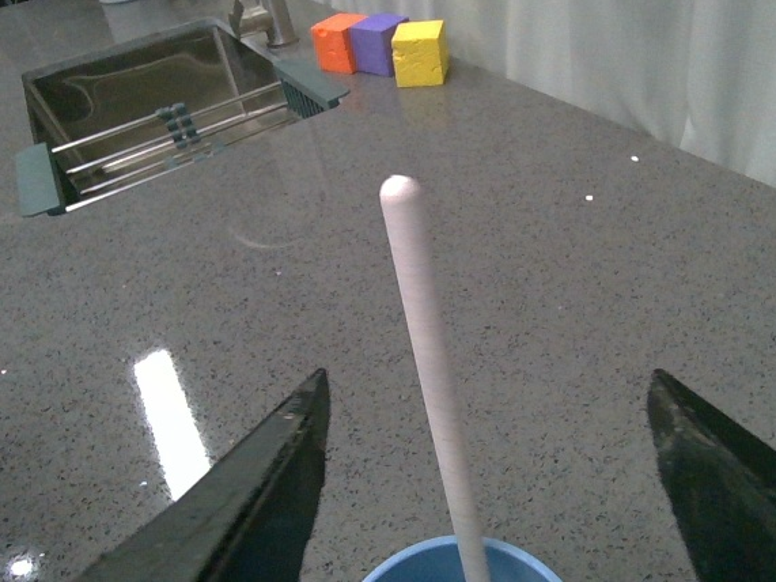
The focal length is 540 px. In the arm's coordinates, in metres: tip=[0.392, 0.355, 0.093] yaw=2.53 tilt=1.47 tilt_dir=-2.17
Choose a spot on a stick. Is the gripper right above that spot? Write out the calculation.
Stick: pixel (402, 204)
Where the gripper would land: (497, 551)
Offset right in the image ≈ -0.009 m
Offset up in the image ≈ 0.013 m
Image right, in the arm's axes = (cos(yaw), sin(yaw)) = (cos(2.53), sin(2.53)) = (-0.819, 0.574)
Image up, in the arm's axes = (-sin(yaw), cos(yaw)) = (-0.574, -0.819)
Move = offset right × image right + offset up × image up = -0.009 × (-0.819, 0.574) + 0.013 × (-0.574, -0.819) = (0.000, -0.016) m
Target = tip + move = (0.392, 0.355) + (0.000, -0.016) = (0.392, 0.339) m
Distance to move = √(0.000² + (-0.016)²) = 0.016 m
Lined up (within 0.02 m)? 0.016 < 0.02, so yes
